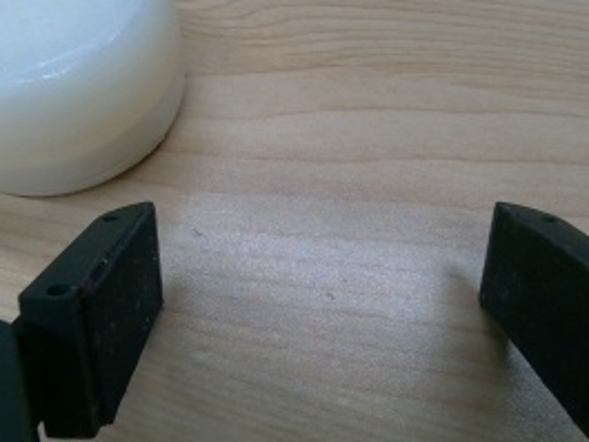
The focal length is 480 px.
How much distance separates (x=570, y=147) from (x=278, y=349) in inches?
3.57

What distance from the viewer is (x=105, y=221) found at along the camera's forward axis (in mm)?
82

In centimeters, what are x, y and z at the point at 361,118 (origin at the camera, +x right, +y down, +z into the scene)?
(1.8, -2.7, 12.8)

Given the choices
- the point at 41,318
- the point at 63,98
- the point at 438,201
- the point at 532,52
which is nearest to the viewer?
the point at 41,318

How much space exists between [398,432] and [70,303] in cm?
6.6

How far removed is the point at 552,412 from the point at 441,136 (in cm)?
6.8

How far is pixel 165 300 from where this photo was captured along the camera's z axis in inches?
4.09

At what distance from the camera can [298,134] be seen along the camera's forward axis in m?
0.125

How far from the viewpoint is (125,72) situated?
0.095 metres

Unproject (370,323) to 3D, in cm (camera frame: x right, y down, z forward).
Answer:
(1.6, 2.2, 10.3)

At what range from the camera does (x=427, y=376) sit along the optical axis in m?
0.098

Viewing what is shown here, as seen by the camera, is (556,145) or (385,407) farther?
(556,145)

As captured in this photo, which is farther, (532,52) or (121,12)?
(532,52)

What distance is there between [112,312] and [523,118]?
0.114 metres

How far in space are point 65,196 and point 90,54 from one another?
0.039 metres

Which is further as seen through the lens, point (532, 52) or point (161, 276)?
point (532, 52)

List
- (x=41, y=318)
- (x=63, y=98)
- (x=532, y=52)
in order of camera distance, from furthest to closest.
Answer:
1. (x=532, y=52)
2. (x=63, y=98)
3. (x=41, y=318)

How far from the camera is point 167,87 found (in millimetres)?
110

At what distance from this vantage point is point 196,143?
0.123 meters

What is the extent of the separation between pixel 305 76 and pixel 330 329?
0.071 metres

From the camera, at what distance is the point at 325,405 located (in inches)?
3.74

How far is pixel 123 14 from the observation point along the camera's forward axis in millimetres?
94

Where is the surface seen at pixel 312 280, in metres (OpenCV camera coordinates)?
(0.004, 0.013, 0.107)
